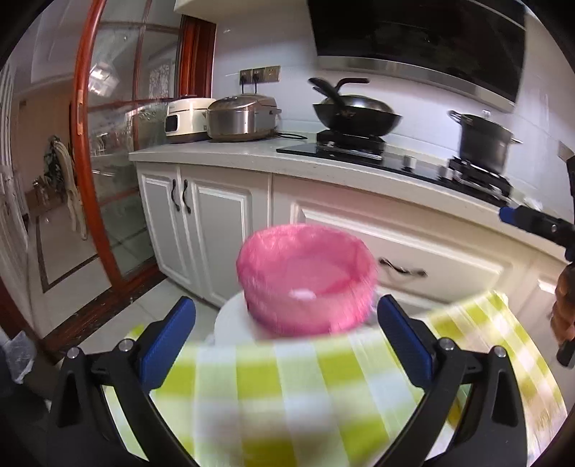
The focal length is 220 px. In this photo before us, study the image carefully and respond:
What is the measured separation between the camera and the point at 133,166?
0.981 meters

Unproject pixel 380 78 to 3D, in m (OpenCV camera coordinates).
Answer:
(0.416, -0.702, 0.735)

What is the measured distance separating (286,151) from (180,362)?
1.708 ft

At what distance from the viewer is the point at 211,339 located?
1.511 ft

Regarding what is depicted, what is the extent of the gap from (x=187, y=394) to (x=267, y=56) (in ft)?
4.410

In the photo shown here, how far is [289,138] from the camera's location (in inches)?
36.76

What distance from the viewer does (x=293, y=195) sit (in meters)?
0.545

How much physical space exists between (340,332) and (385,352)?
0.081 m

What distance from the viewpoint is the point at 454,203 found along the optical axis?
1.135 feet

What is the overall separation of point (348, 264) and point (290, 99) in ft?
3.007

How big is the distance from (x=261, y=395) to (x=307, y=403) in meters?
0.058

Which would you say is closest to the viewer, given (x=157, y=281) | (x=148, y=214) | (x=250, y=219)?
(x=250, y=219)

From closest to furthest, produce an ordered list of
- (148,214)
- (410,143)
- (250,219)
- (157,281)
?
(250,219)
(410,143)
(148,214)
(157,281)

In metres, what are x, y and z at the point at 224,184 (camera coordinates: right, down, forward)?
(-0.185, -0.154, 0.630)

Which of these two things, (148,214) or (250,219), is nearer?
(250,219)

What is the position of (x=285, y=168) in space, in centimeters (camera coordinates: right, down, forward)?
(-0.2, -15.5, 49.1)

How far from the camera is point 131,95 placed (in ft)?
2.581

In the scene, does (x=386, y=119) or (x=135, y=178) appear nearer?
(x=386, y=119)

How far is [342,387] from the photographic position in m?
0.234

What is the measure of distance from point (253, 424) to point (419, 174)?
556 millimetres

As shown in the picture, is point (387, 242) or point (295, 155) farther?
point (295, 155)

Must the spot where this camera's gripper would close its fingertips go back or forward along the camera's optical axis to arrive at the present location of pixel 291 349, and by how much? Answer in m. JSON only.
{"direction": "forward", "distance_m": 0.158}

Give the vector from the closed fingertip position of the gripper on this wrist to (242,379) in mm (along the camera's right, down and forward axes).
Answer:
(-57, 151, 110)

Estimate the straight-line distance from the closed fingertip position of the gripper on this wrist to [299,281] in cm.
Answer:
39.5

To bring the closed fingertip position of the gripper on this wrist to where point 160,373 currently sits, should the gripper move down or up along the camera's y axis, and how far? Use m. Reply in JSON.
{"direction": "down", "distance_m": 0.021}

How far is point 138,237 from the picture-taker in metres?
1.142

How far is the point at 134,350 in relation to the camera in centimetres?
6.2
